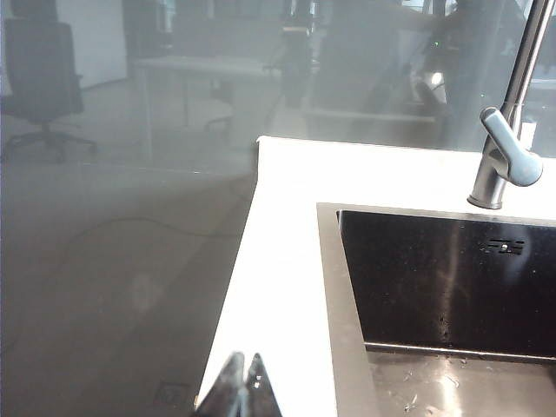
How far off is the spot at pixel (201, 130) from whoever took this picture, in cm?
61.2 centimetres.
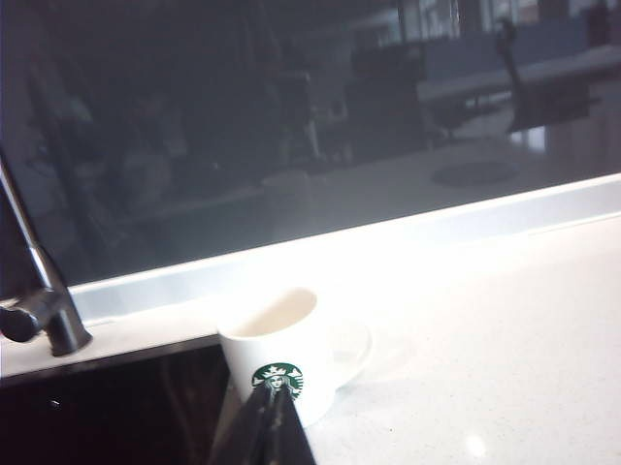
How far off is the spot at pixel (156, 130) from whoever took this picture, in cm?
56.2 centimetres.
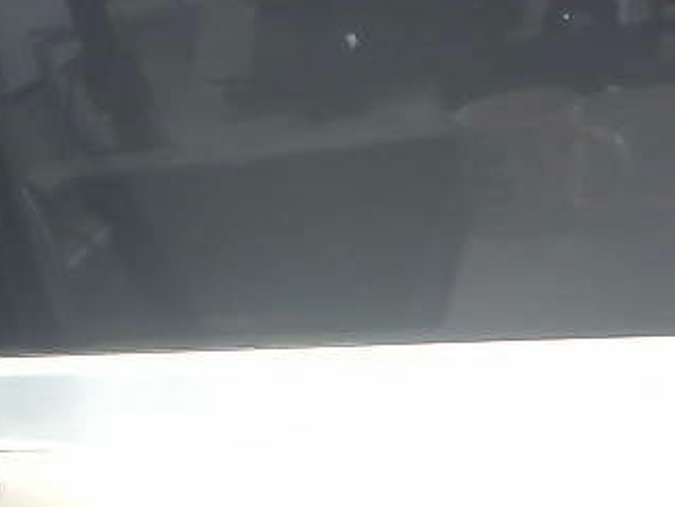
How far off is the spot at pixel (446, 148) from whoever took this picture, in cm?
44.6 centimetres.
